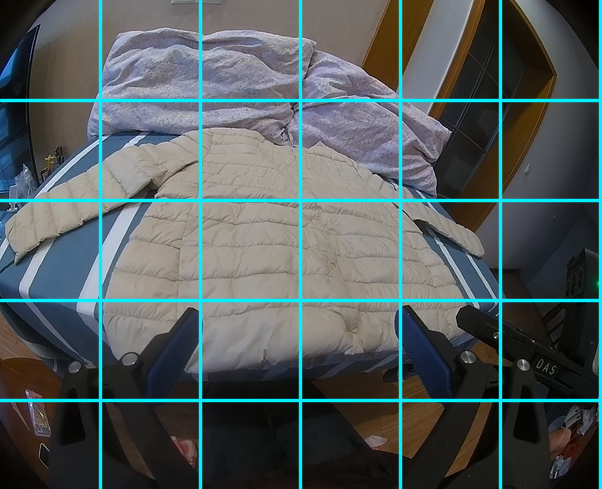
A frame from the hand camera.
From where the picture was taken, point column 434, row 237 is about 0.523m away.
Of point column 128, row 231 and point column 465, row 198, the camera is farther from point column 465, row 198.
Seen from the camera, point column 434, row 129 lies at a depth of 0.678m.
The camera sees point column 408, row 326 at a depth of 0.087m.
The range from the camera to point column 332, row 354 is 0.211m.
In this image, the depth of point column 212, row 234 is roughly 0.276m.
